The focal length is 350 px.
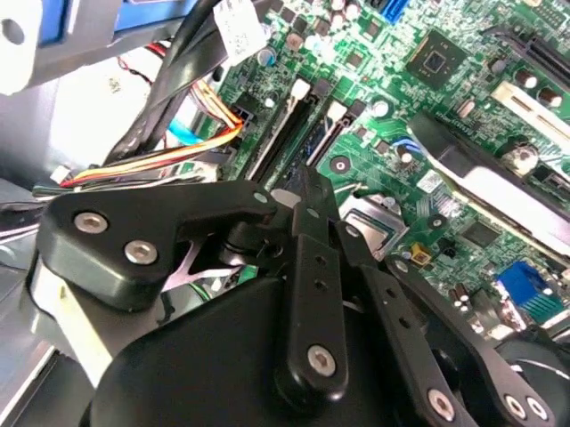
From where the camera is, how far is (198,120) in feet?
0.657

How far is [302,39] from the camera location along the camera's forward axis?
0.172 metres

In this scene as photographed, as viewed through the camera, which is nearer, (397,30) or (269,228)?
(269,228)

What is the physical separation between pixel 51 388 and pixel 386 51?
0.301m

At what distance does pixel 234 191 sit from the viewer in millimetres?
114

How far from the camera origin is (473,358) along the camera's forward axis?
3.65 inches

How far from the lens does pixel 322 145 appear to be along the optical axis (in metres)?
0.188

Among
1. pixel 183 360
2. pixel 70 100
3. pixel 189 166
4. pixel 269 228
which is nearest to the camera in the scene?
pixel 183 360

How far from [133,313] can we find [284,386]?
0.115ft

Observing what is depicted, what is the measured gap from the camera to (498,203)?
135mm

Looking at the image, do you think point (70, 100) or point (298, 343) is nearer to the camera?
point (298, 343)

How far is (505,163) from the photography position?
19.3cm

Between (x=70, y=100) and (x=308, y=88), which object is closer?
(x=308, y=88)

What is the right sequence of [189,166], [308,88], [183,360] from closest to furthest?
[183,360] → [308,88] → [189,166]

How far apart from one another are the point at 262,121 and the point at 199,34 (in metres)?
0.080

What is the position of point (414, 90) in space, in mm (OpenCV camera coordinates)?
(68, -62, 182)

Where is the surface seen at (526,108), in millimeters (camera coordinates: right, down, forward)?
(119, -50, 170)

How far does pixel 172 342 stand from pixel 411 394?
46 millimetres

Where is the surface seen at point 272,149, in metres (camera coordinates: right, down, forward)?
(-0.006, -0.034, 0.198)

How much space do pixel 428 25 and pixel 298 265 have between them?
0.468 ft

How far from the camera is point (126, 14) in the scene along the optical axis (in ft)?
0.284

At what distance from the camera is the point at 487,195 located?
0.440 ft
